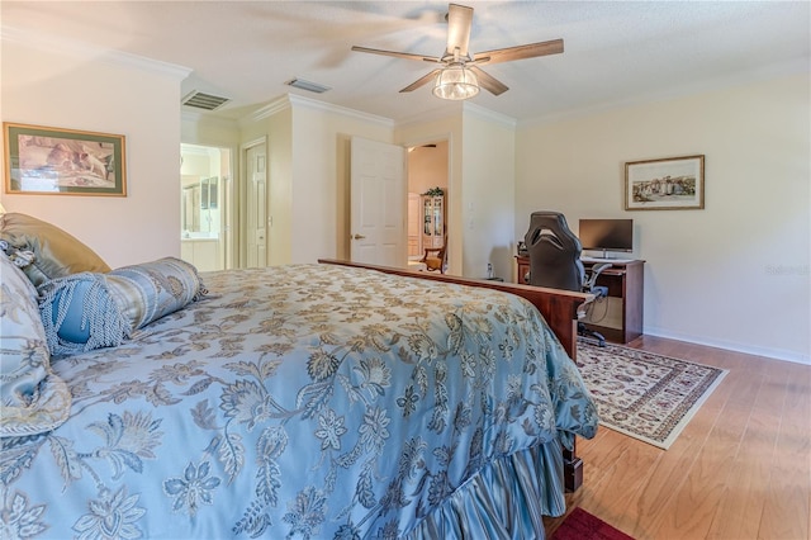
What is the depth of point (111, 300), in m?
0.93
